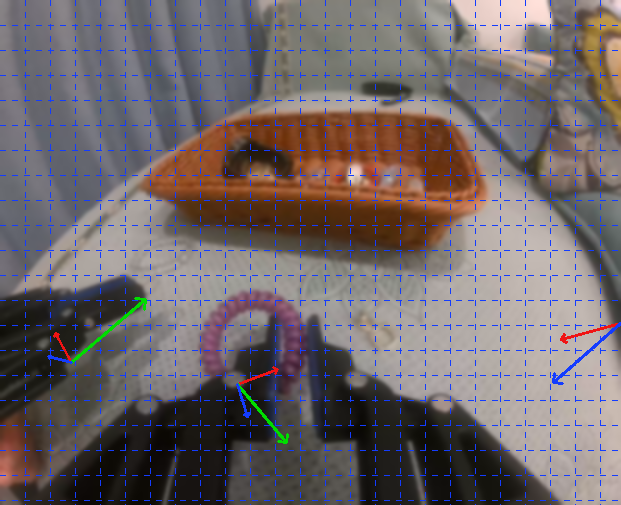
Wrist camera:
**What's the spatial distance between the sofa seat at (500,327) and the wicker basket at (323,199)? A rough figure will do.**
14 cm

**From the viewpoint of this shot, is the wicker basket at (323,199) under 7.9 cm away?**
No

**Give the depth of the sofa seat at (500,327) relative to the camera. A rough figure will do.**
15 cm

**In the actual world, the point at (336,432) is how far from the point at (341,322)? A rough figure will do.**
10 cm

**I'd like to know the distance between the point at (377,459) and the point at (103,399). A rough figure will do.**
18 cm

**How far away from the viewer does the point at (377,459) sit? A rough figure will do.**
5 cm

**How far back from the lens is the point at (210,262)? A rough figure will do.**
22 cm

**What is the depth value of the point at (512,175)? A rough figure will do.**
32 cm

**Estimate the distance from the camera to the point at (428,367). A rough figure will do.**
14 cm

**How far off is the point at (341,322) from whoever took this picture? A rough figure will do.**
17 cm

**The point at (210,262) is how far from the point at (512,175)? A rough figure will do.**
41 cm

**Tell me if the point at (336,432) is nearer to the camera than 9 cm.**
Yes

